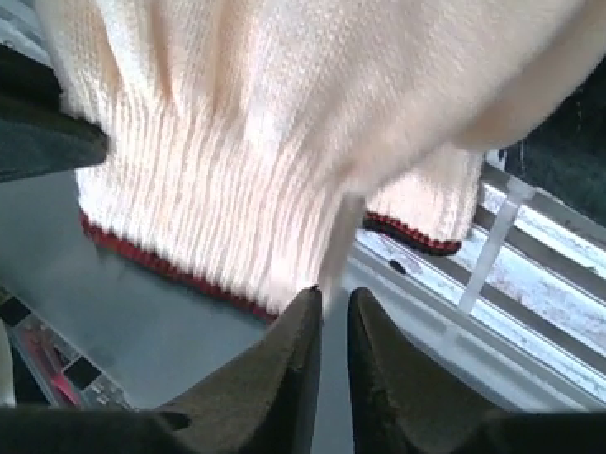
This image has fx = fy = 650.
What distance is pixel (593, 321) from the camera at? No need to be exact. About 19 centimeters
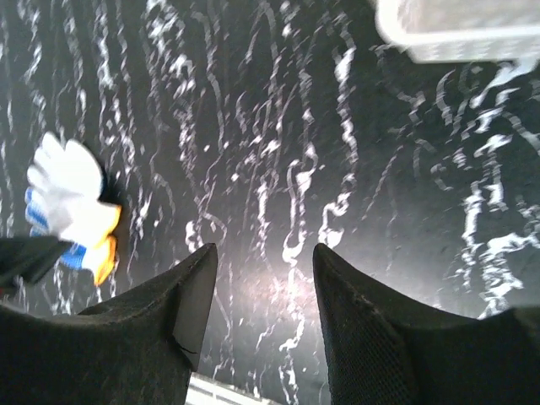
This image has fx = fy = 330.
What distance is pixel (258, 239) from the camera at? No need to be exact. About 36 centimeters
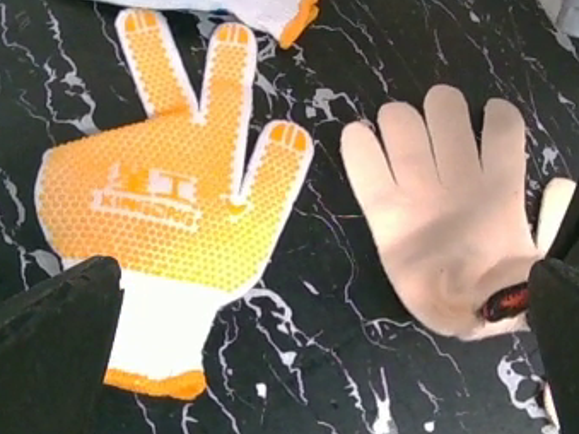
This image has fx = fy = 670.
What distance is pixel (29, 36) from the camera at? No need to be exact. About 38 centimeters
